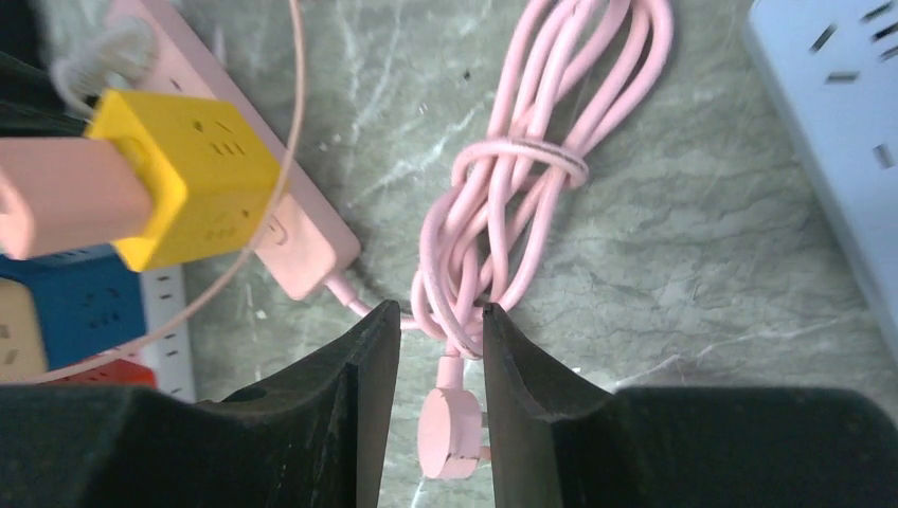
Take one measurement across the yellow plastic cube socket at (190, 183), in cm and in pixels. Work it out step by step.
Real size ≈ 7.6 cm
Endpoints: (169, 96), (209, 256)
Size in the image = √((209 - 169)² + (256 - 96)²) = 165 px
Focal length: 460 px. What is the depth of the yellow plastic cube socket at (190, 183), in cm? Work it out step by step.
Distance = focal length × real size / size in the image = 460 × 7.6 / 165 = 21.2 cm
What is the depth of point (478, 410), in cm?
18.3
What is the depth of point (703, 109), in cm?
18.3
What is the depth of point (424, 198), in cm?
23.9
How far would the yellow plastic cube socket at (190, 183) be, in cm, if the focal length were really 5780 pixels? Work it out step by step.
Distance = focal length × real size / size in the image = 5780 × 7.6 / 165 = 266.2 cm
